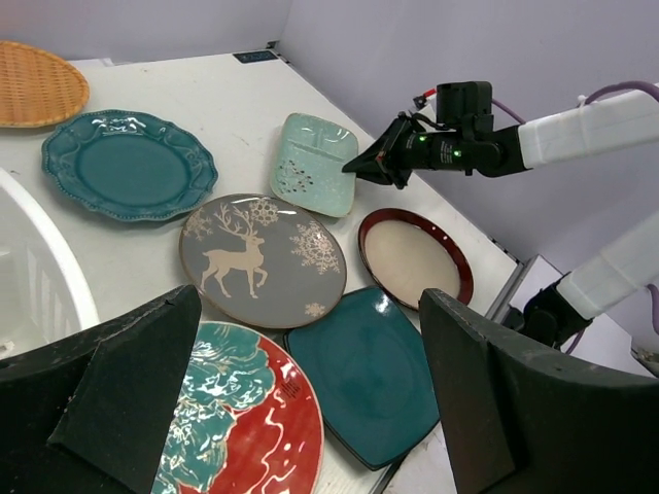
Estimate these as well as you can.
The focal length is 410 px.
The surface at [37, 242] is more remote from the camera than the surface at [463, 464] by 175 mm.
Looking at the surface at [249, 240] and the surface at [389, 210], the one further back is the surface at [389, 210].
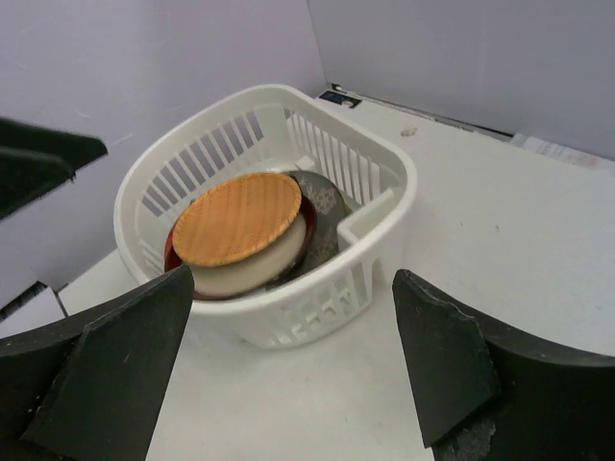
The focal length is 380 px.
The surface at [502, 208] is more remote from the camera than the surface at [323, 285] by 184 mm.
Looking at the surface at [404, 316] and the surface at [169, 150], the one further back is the surface at [169, 150].
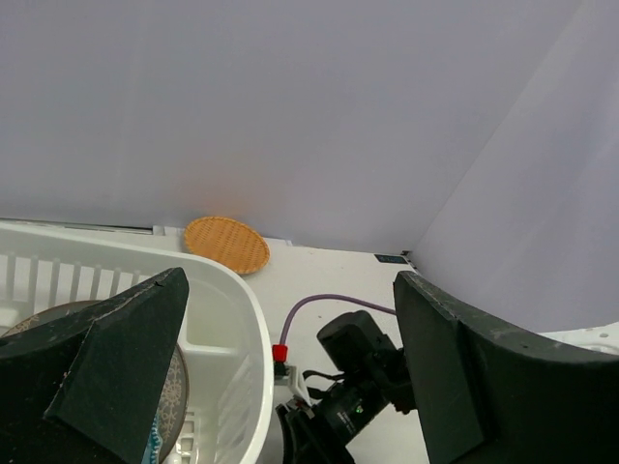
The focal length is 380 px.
The surface at [374, 184] is more remote from the camera than the surface at [361, 426] by 487 mm.
Looking at the surface at [91, 57] and the surface at [37, 293], the one further back is the surface at [91, 57].
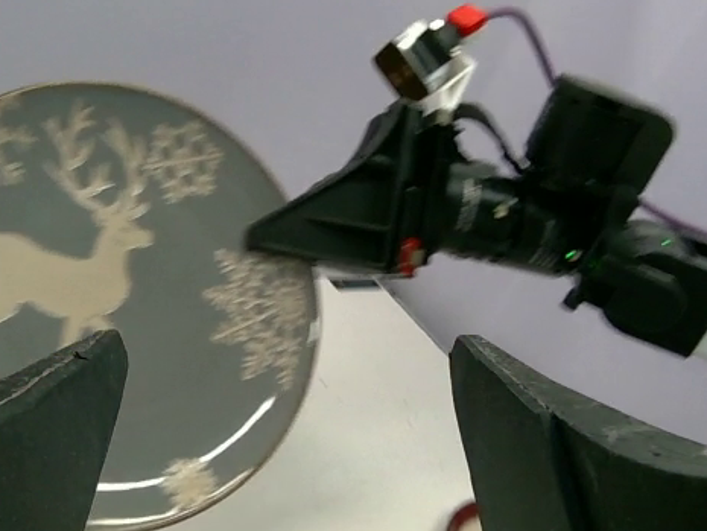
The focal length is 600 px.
The surface at [303, 476] is more remote from the camera than the surface at [689, 295] by 298 mm.
Looking at the surface at [149, 454] and the surface at [428, 139], the one further back is the surface at [428, 139].
